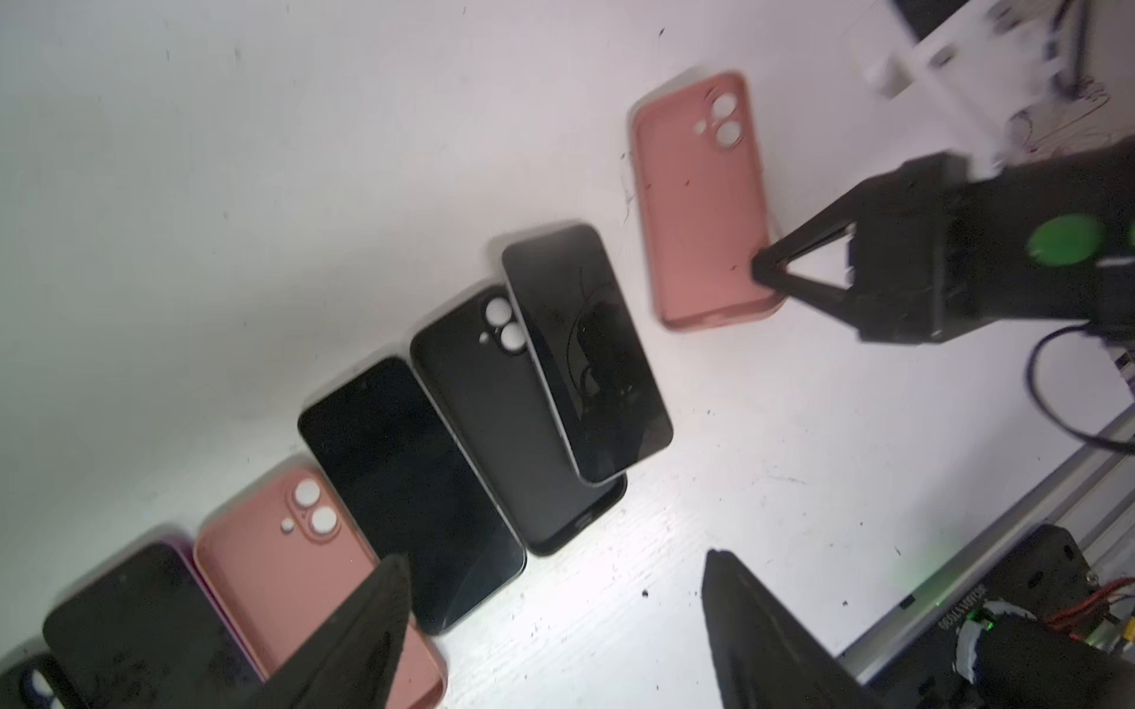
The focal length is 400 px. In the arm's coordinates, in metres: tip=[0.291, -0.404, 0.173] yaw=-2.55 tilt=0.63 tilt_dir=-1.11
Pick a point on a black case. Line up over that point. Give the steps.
Black case: pixel (482, 382)
Spot straight below the gripper: (531, 479)
Gap right in the picture ~ -0.031 m
Gap up in the picture ~ 0.056 m
Picture right, in the arm's axes = (cos(yaw), sin(yaw)) = (cos(-2.55), sin(-2.55)) = (-0.830, -0.558)
Picture up, in the arm's axes = (-sin(yaw), cos(yaw)) = (0.558, -0.830)
Move = gap right * picture right + gap up * picture up = -0.031 * (-0.830, -0.558) + 0.056 * (0.558, -0.830) = (0.057, -0.029) m
Target = tip + move = (0.291, -0.404) + (0.057, -0.029) = (0.348, -0.433) m
Length of the move = sqrt(0.057**2 + (-0.029)**2) = 0.064 m
Already lined up (within 0.02 m)? 0.064 >= 0.02, so no
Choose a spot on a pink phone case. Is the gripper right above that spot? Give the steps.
Pink phone case: pixel (281, 577)
Spot straight below the gripper: (531, 479)
Gap right in the picture ~ -0.141 m
Gap up in the picture ~ -0.048 m
Picture right, in the arm's axes = (cos(yaw), sin(yaw)) = (cos(-2.55), sin(-2.55)) = (-0.830, -0.558)
Picture up, in the arm's axes = (-sin(yaw), cos(yaw)) = (0.558, -0.830)
Move = gap right * picture right + gap up * picture up = -0.141 * (-0.830, -0.558) + (-0.048) * (0.558, -0.830) = (0.090, 0.119) m
Target = tip + move = (0.291, -0.404) + (0.090, 0.119) = (0.381, -0.285) m
Length of the move = sqrt(0.090**2 + 0.119**2) = 0.149 m
Lined up (within 0.02 m)? 0.149 >= 0.02, so no
